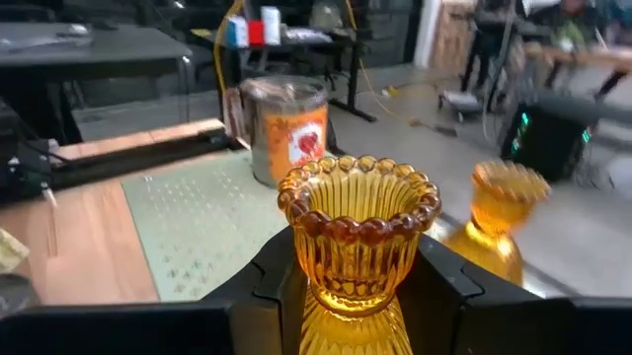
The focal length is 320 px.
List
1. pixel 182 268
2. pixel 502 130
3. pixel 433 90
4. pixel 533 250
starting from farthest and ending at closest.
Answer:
pixel 433 90 > pixel 502 130 > pixel 533 250 > pixel 182 268

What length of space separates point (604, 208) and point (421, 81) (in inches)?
116.23

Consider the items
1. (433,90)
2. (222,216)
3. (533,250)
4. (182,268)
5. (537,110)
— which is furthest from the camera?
(433,90)

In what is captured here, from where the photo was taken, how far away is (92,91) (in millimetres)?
3168

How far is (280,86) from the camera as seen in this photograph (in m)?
0.31

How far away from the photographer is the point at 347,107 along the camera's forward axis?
11.248ft

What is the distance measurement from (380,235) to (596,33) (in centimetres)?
350.2

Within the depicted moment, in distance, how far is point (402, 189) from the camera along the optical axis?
82 mm

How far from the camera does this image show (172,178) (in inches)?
12.74

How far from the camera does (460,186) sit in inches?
85.78

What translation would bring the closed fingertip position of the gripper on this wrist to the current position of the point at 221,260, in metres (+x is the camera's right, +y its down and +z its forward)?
(-0.084, 0.042, 0.123)

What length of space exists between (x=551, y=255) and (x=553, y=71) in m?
1.63

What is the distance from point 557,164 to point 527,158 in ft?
0.67

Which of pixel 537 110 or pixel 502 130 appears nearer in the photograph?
pixel 537 110

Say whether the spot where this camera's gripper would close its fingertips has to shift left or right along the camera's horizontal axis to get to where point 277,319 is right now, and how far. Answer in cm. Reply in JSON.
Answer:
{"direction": "left", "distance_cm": 1.8}

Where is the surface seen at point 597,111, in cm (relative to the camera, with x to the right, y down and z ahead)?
(178.9, -42.8, 206.0)

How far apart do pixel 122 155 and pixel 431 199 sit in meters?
0.68

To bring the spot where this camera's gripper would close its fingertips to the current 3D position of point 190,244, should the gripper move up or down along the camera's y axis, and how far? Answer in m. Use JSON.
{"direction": "down", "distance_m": 0.033}

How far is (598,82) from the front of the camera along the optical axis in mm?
2349

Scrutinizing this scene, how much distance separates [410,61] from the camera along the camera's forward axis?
5189mm

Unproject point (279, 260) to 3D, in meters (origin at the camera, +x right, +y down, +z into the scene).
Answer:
(-0.010, 0.019, 0.074)

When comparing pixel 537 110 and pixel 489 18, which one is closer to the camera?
pixel 537 110

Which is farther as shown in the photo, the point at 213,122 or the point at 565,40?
the point at 565,40

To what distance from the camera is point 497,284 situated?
0.208 ft

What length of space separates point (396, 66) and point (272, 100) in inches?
208.89

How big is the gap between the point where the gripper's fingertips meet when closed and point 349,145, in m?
2.59

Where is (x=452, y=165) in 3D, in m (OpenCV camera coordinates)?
(0.994, -0.095, 2.440)
